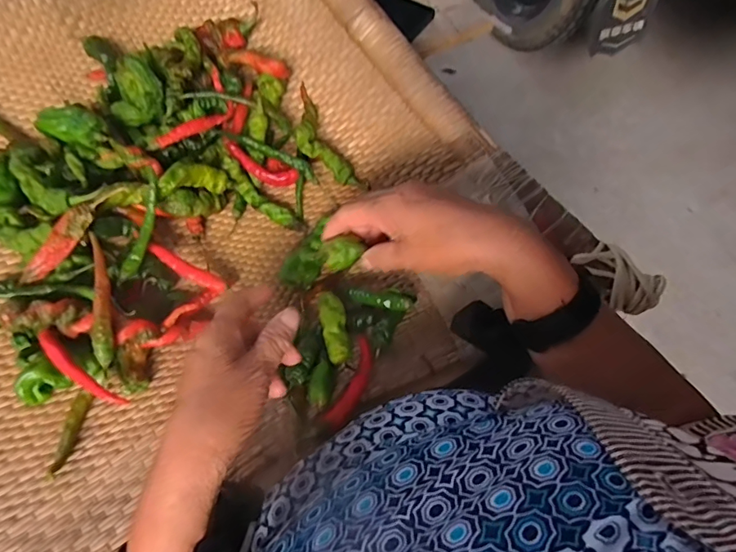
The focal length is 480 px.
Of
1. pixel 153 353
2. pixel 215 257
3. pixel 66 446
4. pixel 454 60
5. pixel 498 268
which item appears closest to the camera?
pixel 498 268

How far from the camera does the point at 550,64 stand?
131.2 cm

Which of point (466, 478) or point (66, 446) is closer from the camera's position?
point (466, 478)

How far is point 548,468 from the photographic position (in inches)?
9.05

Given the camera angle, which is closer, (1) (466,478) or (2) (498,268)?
(1) (466,478)

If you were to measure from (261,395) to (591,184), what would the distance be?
3.268 ft

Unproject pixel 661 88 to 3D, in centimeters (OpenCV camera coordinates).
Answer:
(78.7, -50.4, 132.4)

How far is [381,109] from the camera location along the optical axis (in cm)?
53.4

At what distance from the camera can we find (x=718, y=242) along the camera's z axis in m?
1.051

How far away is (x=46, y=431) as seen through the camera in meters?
0.384

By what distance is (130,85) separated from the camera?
494mm

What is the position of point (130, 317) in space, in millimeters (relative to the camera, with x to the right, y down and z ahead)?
(-199, 34, 399)

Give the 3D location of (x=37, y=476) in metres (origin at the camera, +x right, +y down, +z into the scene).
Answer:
(-0.253, 0.153, 0.362)

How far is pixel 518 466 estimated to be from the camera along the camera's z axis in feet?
0.778

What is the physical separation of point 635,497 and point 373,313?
0.263 m

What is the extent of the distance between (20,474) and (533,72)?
139.5cm

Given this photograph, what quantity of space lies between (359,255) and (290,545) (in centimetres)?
21.7

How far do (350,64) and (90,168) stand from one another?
293 millimetres

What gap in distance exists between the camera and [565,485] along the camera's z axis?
220 mm

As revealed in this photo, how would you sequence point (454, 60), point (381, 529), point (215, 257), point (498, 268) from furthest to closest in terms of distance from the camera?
point (454, 60), point (215, 257), point (498, 268), point (381, 529)

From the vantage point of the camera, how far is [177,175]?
0.444m

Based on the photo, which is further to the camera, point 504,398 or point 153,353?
point 153,353

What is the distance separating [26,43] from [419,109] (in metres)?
0.445
